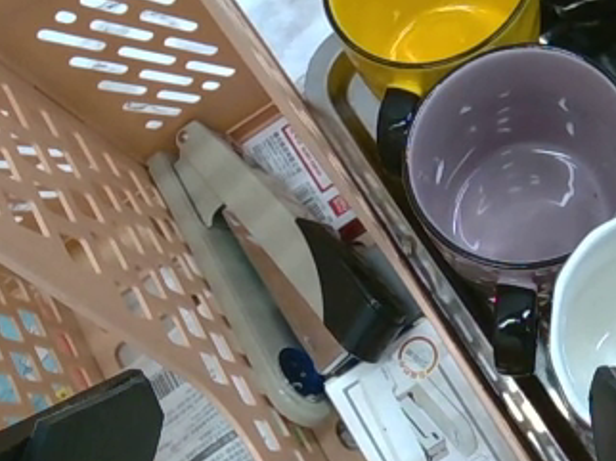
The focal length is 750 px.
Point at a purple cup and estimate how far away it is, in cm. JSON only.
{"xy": [527, 153], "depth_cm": 34.9}
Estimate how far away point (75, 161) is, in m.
0.277
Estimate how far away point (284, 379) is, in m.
0.316
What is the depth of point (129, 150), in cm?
34.5
